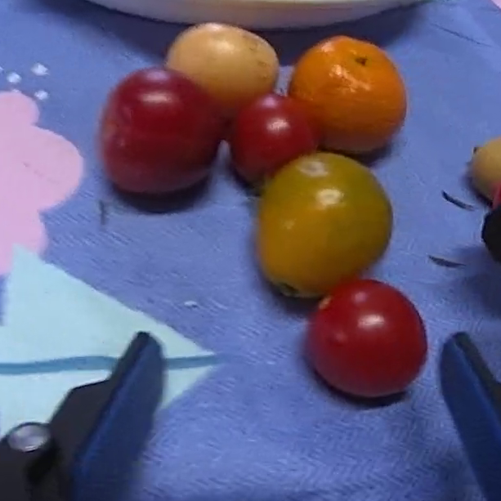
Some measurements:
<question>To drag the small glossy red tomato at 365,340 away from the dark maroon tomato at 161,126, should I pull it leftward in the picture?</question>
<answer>no</answer>
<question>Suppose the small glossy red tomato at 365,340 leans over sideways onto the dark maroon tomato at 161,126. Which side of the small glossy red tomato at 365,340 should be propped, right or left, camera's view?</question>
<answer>left</answer>
